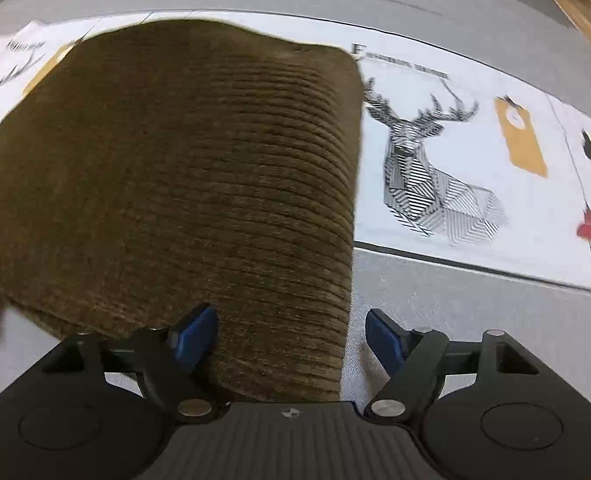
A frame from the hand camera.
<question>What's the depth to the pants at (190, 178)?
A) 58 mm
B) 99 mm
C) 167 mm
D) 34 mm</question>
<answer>C</answer>
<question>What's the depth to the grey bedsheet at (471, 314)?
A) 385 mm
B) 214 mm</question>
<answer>B</answer>
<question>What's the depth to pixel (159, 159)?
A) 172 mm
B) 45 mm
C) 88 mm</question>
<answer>A</answer>
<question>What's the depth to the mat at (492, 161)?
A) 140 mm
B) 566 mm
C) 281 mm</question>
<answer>C</answer>
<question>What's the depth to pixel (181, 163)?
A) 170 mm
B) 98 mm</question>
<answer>A</answer>
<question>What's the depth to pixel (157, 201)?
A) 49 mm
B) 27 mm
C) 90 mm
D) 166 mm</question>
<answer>D</answer>
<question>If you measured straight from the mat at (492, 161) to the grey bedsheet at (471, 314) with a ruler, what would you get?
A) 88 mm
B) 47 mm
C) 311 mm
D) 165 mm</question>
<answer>D</answer>
